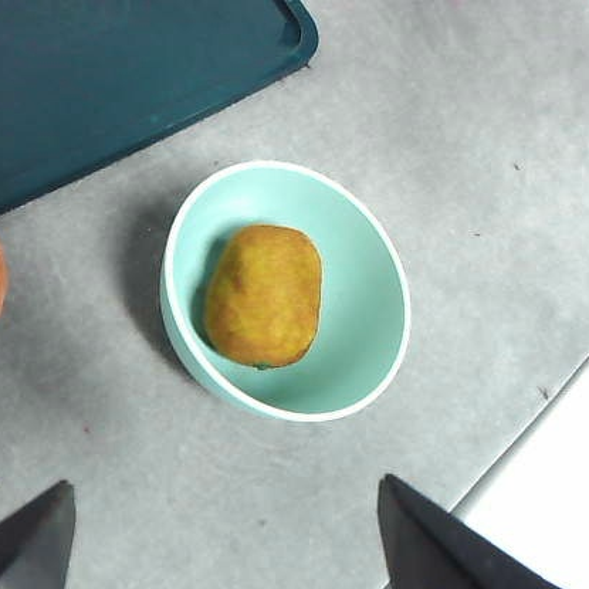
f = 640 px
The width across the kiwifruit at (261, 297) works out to 54 millimeters.
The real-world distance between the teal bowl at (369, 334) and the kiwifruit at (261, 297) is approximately 62 millimeters.
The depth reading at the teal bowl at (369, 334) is 313 millimeters.
